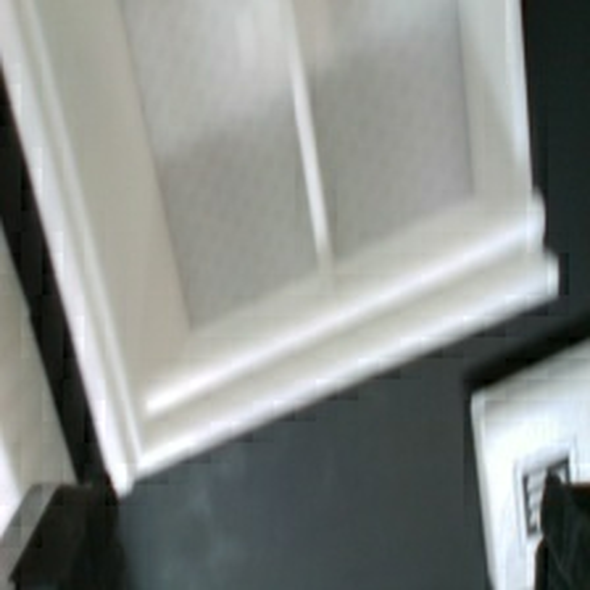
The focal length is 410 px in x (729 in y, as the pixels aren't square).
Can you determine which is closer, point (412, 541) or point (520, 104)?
point (520, 104)

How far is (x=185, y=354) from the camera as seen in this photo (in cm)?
16.8

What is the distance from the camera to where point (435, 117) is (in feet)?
0.539

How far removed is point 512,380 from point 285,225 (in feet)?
0.345

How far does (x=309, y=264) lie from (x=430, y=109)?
0.059m

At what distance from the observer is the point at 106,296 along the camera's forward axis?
0.403 ft

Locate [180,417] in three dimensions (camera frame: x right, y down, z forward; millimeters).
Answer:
(-37, 22, 131)

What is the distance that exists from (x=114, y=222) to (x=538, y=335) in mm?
170

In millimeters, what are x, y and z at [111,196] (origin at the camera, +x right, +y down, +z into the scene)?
(-60, -17, 134)

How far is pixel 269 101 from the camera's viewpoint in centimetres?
16.4

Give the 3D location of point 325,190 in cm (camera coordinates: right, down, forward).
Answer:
(1.1, -2.3, 17.0)

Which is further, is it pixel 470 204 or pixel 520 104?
pixel 470 204

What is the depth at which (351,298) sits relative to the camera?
0.414 ft

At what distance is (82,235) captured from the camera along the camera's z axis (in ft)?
0.389

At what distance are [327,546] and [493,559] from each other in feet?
0.247

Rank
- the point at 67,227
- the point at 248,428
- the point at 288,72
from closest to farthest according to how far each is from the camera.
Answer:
1. the point at 67,227
2. the point at 288,72
3. the point at 248,428

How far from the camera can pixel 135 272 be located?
0.463ft

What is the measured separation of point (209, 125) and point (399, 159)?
3.01 inches

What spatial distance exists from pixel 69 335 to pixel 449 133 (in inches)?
6.69

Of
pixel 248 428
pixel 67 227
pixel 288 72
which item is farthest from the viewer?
pixel 248 428

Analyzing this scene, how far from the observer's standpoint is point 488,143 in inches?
5.75

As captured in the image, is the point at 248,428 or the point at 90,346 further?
the point at 248,428

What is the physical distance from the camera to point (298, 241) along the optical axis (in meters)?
0.174
